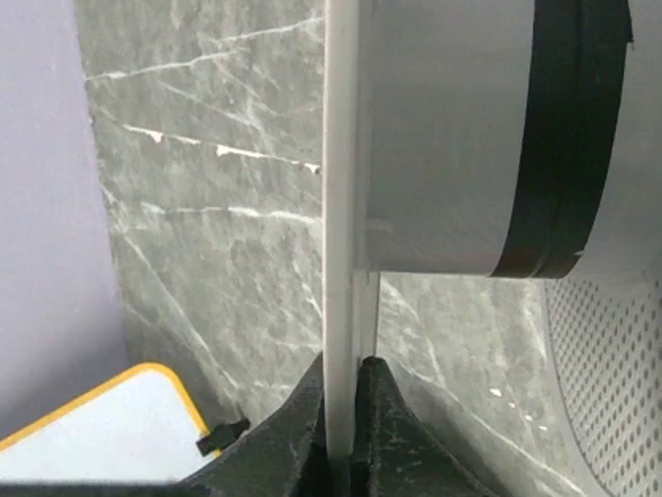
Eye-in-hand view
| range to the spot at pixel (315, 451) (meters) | 0.092 |
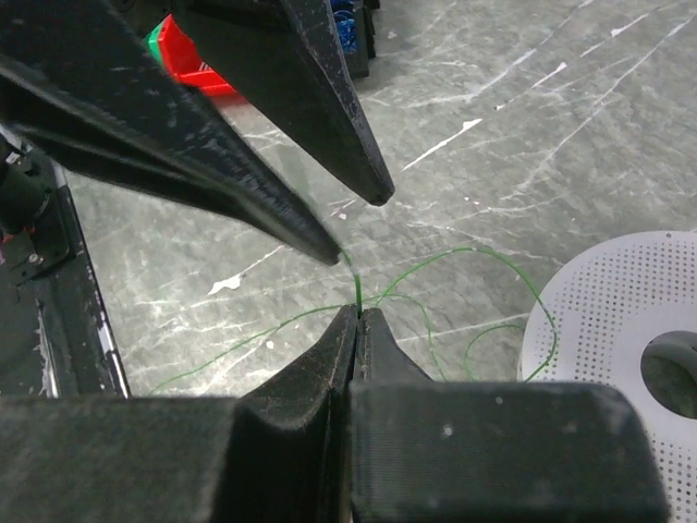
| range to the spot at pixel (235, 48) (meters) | 0.122 |
